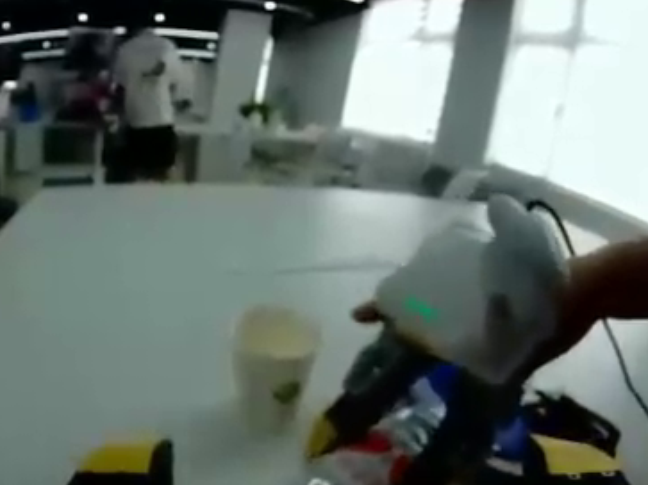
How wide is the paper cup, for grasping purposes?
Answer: Approx. 53 mm
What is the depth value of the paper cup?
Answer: Approx. 291 mm
